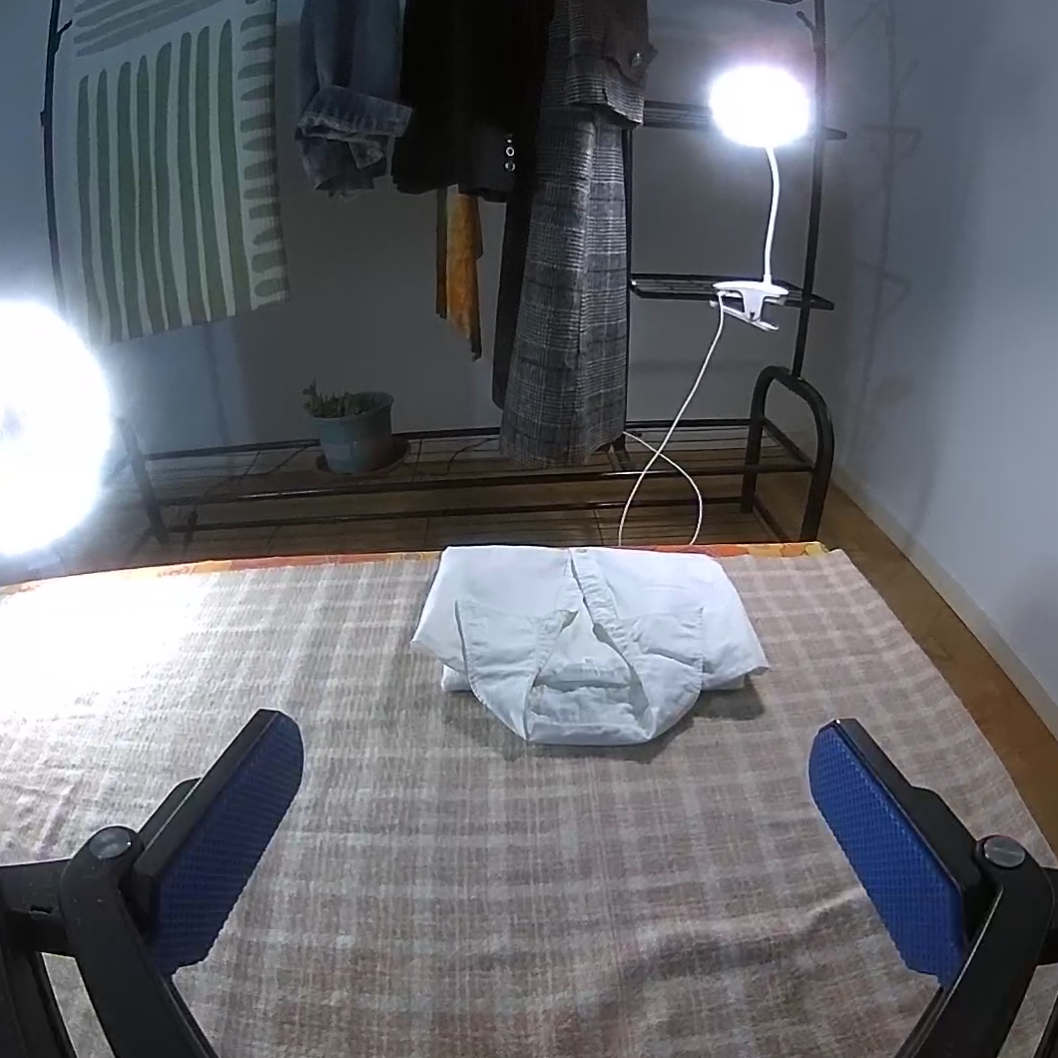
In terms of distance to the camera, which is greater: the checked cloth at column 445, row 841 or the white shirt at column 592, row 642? The white shirt is further away.
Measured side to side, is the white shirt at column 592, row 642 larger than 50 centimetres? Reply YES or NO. NO
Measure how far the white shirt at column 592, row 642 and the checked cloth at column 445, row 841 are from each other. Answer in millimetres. The distance is about 224 millimetres.
